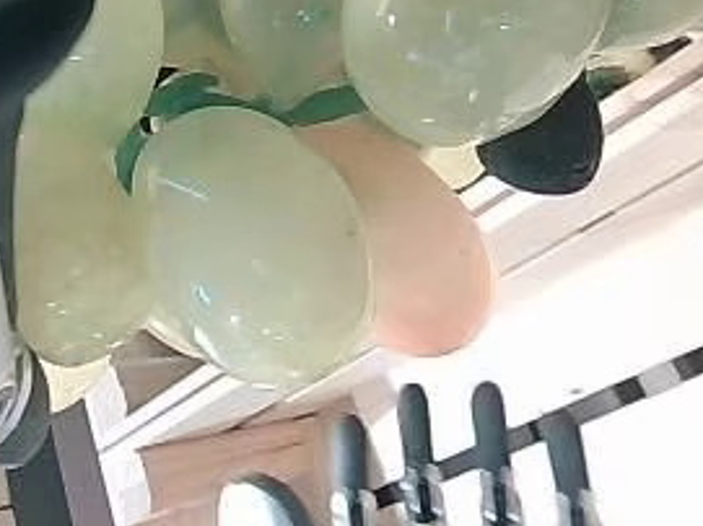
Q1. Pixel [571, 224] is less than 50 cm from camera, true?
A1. Yes

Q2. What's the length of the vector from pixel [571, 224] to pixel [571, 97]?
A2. About 27.1 cm

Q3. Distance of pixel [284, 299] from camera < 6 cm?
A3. No

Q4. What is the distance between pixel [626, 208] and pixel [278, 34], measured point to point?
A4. About 29.1 cm

